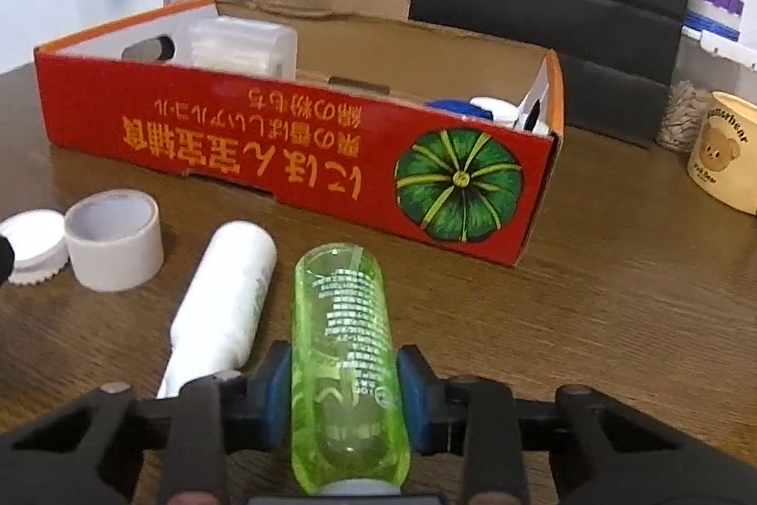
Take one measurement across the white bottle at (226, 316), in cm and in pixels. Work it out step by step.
Physical size ≈ 2.9 cm
Edge pixels: (180, 303), (258, 325)
Size in the image = √((258 − 180)² + (325 − 303)²) = 81 px
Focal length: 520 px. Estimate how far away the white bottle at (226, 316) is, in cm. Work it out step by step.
Distance from the camera = focal length × physical size / size in the image = 520 × 2.9 / 81 = 18.6 cm
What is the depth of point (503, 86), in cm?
41.4
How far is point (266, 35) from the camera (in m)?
0.36
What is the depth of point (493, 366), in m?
0.19
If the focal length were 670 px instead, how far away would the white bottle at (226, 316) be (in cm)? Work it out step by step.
Distance from the camera = focal length × physical size / size in the image = 670 × 2.9 / 81 = 24.0 cm
